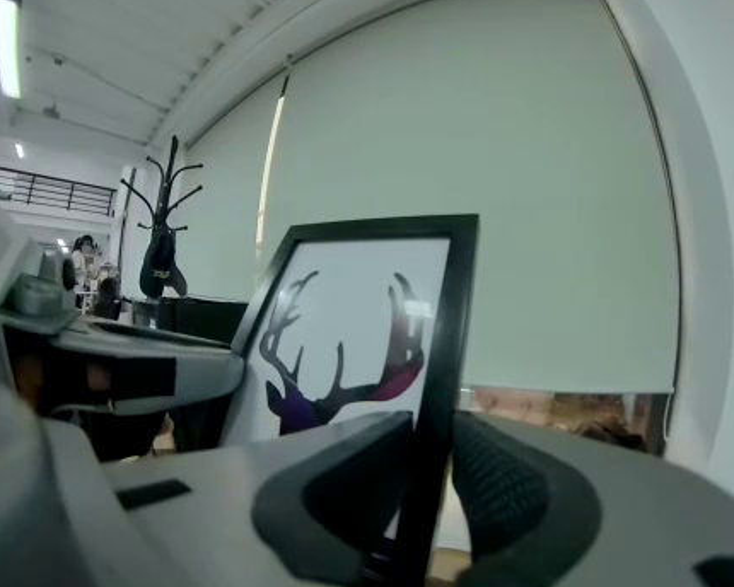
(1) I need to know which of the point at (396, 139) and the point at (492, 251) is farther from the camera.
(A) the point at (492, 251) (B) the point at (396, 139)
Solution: B
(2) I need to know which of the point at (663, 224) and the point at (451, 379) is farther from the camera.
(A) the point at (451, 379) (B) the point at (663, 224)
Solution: B
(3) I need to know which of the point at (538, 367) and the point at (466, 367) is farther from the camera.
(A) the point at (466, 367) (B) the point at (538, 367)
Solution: A
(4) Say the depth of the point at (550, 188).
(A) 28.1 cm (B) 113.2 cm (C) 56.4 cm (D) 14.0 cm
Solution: C
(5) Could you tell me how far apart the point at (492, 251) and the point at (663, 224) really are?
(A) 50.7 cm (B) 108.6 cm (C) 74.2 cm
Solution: A
